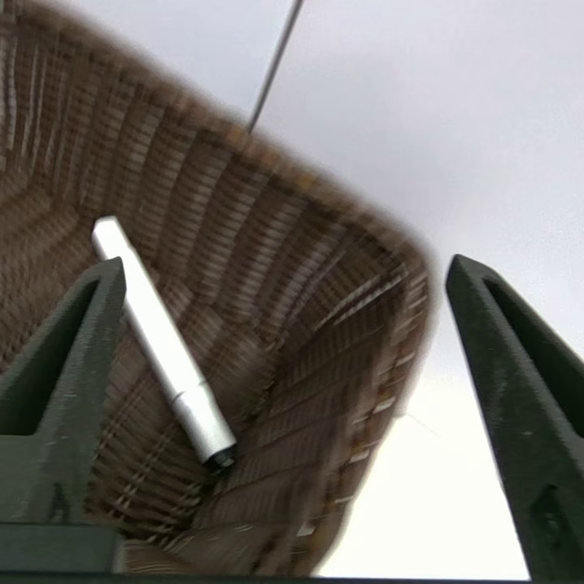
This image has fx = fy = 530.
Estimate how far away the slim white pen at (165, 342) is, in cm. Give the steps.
Actual size ≈ 2.0 cm
Edges: (145, 353), (180, 335)
Apparent size = √((180 − 145)² + (353 − 335)²) = 39 px
Distance = focal length × actual size / apparent size = 530 × 2.0 / 39 = 27.2 cm
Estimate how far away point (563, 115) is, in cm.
18.9
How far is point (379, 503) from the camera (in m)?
0.28
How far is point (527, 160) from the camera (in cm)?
20.4
